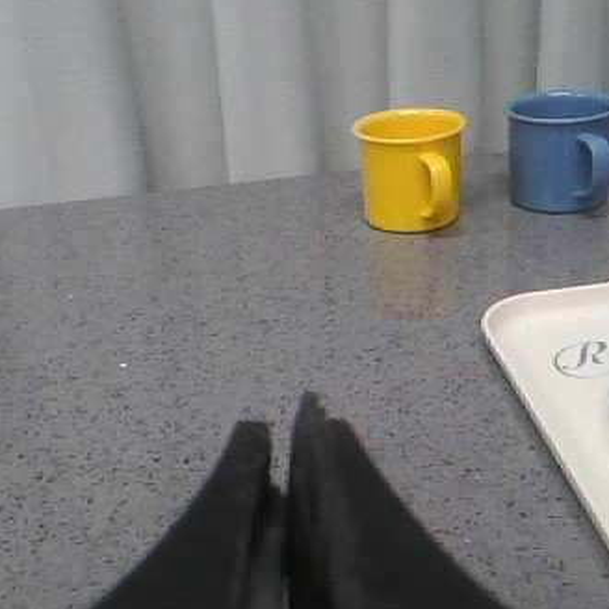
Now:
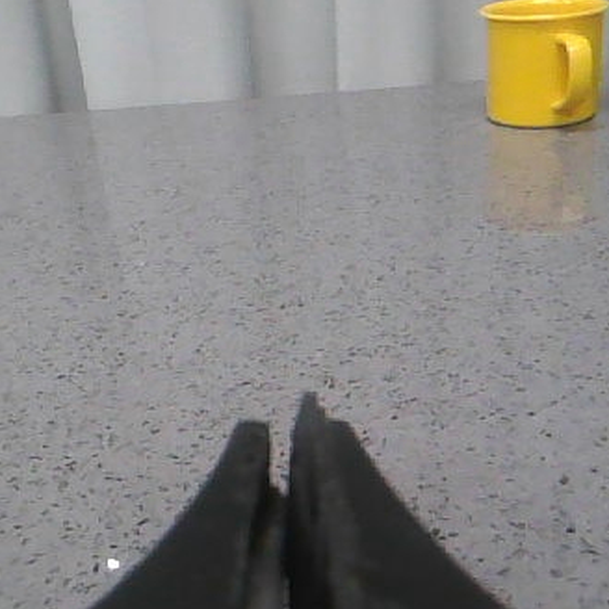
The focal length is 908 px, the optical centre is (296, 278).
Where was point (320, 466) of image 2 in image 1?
on the gripper
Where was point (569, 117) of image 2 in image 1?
[436, 223]
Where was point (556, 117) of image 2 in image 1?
[424, 224]
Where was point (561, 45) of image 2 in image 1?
[424, 165]
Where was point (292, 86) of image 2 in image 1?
[185, 176]
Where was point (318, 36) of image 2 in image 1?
[207, 131]
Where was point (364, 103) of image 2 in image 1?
[253, 196]
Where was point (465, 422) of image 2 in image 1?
hidden
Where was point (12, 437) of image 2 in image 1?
out of view
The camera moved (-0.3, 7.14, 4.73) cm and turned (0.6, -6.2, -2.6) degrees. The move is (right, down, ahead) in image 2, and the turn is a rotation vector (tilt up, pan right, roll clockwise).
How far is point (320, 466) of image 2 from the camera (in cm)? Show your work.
Match in image 1: it moves with the camera, so can't triangulate
Depth by eye ≈ 9.9 cm
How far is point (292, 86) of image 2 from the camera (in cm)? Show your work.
Match in image 1: (185, 176)
Lens distortion: small
With the camera's turn undone = (185, 176) rotated by (-0.6, 6.2, 2.6) degrees = (288, 184)
Disparity in y = 184 - 86 = 98 px
Pixels from centre = 184 - 278 = -94 px
Depth = (focal length · move down - pixels from centre · move ahead) / disparity = (908 · 7.14 - (-94) · 4.73) / 98 = (6483.12 - (-444.62)) / 98 = 6927.74 / 98 = 70.7 cm
